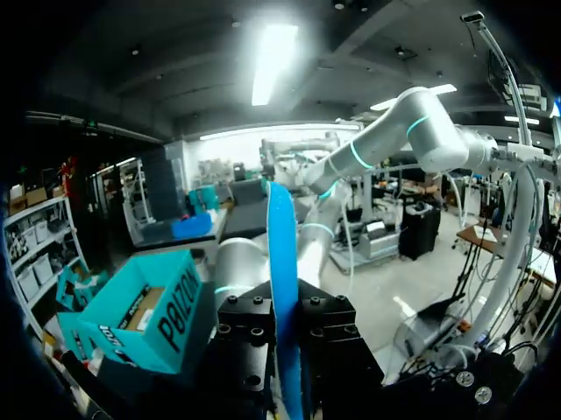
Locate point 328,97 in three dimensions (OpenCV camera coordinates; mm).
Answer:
(1175, -3570, 4596)

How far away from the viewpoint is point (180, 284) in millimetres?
436

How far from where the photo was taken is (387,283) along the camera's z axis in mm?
1527

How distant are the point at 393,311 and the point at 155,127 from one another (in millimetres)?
5945

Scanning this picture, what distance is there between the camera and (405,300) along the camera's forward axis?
1.24 metres

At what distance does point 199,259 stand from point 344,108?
6.35m

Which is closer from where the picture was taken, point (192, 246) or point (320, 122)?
point (192, 246)

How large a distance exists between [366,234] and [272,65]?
2.27m

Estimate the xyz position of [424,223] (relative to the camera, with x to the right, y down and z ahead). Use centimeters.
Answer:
(151.0, 7.1, 165.9)

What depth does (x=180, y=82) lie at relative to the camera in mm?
2563

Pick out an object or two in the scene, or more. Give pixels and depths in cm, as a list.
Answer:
- blue insole (280, 246): 9.7 cm

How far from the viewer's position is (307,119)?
5.45 metres

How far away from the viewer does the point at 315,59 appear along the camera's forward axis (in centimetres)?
246.9

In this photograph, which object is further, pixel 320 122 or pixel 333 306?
pixel 320 122

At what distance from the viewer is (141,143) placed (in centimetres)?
394.5

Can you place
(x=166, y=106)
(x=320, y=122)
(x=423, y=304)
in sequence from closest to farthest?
(x=423, y=304), (x=166, y=106), (x=320, y=122)

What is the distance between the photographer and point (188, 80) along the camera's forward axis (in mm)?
2582

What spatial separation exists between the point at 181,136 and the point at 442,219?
7.32m
